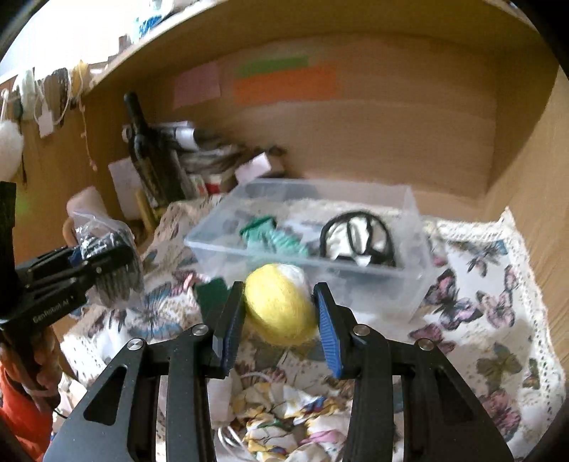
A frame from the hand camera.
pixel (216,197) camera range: 38 cm
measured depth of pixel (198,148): 36 cm
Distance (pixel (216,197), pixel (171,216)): 9 cm
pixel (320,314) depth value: 10 cm
